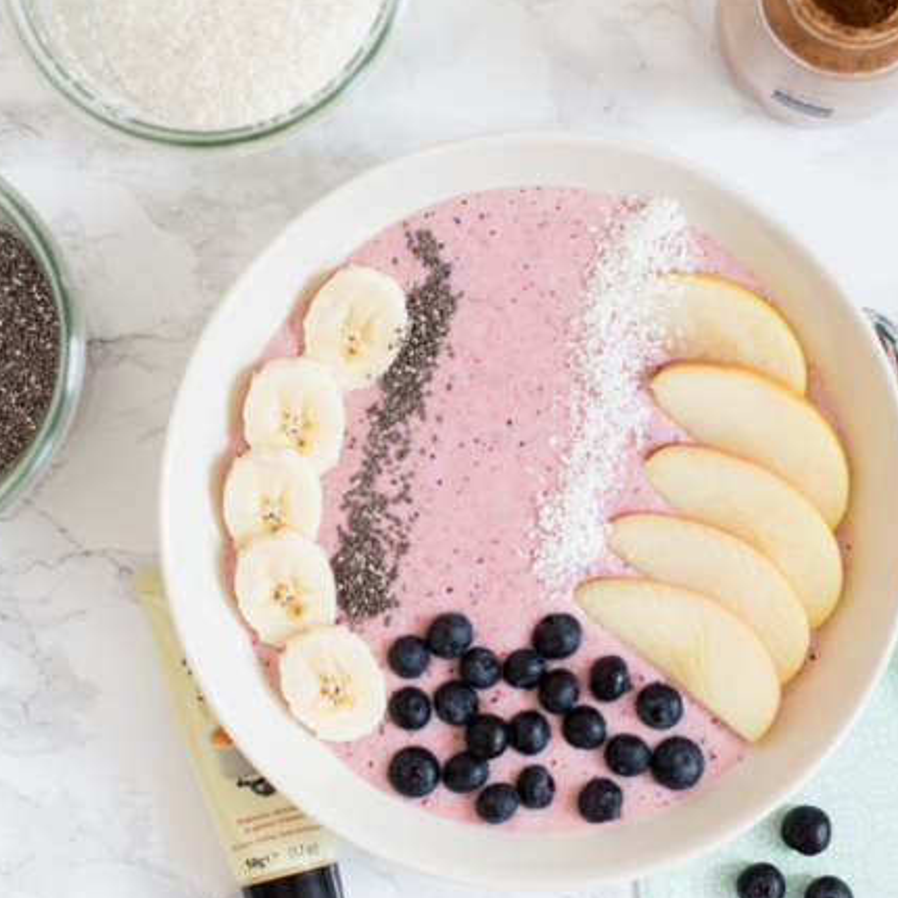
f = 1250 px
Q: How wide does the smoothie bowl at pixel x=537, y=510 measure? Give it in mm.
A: Probably around 197 millimeters.
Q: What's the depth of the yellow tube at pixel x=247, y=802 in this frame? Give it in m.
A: About 0.339 meters.
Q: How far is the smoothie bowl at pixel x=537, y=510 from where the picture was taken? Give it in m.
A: About 0.328 meters.
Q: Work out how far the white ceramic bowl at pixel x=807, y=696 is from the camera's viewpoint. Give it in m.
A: The white ceramic bowl at pixel x=807, y=696 sits about 0.329 meters away.
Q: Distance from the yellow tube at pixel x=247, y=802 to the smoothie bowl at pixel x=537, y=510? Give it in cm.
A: Looks like 11.2 centimeters.
